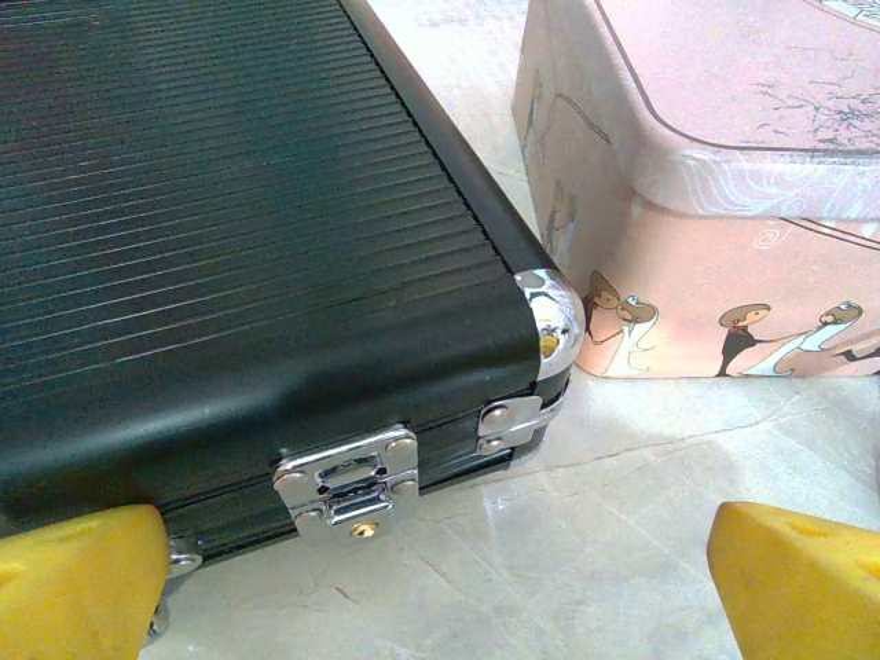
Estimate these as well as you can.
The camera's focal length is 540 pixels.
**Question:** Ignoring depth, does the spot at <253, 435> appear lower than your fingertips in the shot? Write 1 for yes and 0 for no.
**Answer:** 0

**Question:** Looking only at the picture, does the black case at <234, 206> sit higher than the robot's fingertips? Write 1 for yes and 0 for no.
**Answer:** 1

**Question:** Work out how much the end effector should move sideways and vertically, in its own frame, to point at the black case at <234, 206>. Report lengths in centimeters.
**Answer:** left by 4.3 centimeters / up by 4.6 centimeters

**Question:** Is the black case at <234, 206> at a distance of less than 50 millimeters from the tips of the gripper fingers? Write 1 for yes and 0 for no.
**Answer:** 0

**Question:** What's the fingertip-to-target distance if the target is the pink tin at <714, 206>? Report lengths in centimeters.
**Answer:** 9.1 centimeters

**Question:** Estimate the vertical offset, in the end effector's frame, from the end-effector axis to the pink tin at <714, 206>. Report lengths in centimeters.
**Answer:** up by 4.5 centimeters

